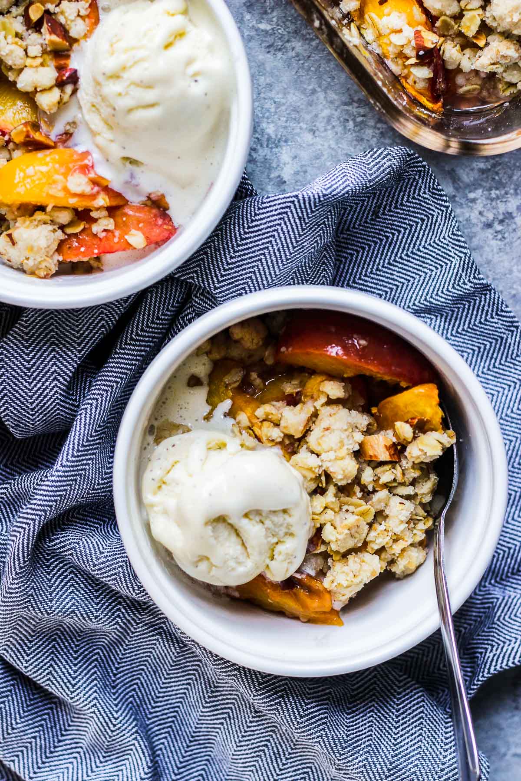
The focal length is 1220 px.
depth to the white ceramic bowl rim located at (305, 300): 37 centimeters
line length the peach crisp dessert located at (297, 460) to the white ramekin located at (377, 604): 6 centimeters
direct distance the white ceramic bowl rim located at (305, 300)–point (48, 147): 10 centimeters
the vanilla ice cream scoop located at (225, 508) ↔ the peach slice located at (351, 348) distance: 6 centimeters
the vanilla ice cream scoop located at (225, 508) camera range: 37 centimeters
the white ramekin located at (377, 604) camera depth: 40 centimeters
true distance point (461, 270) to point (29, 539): 17 centimeters
